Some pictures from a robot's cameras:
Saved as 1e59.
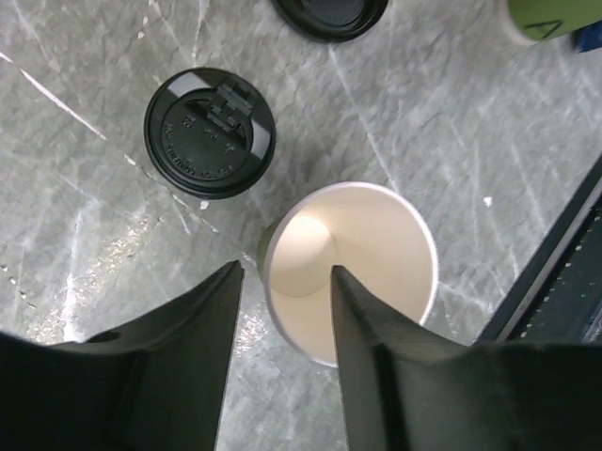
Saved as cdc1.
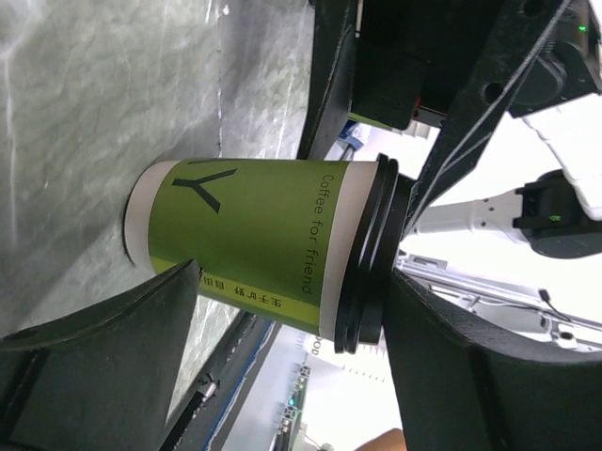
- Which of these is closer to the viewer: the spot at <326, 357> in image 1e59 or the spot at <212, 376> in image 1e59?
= spot at <212, 376> in image 1e59
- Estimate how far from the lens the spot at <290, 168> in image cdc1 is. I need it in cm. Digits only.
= 16.1
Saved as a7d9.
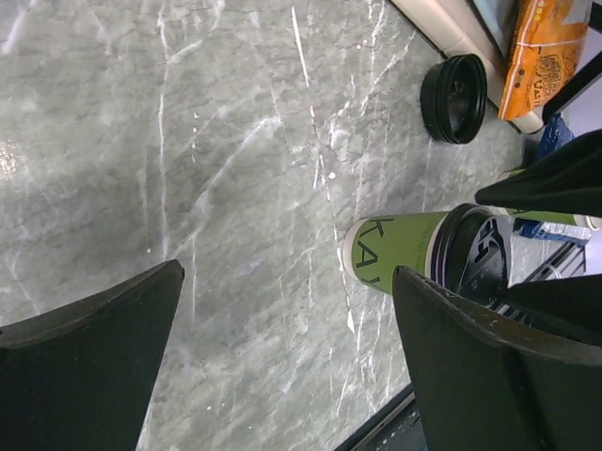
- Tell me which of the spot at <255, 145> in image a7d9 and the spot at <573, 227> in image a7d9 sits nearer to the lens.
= spot at <255, 145> in image a7d9
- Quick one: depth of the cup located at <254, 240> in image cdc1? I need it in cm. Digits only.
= 14.5
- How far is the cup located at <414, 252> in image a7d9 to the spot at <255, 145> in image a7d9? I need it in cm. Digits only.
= 14.2
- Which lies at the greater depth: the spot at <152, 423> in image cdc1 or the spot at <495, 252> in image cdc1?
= spot at <495, 252> in image cdc1
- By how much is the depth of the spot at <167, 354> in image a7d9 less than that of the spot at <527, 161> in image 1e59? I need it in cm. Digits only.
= 9.1
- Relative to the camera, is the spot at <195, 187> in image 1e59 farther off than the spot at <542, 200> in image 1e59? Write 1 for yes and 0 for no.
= 0
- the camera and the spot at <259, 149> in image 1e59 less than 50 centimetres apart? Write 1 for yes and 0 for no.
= 1
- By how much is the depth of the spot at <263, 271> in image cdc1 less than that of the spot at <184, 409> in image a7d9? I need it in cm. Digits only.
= 11.3
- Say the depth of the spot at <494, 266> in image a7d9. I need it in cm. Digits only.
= 26.6
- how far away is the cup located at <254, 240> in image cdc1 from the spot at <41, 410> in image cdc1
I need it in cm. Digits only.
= 9.1
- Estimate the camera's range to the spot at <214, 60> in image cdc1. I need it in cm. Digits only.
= 20.8
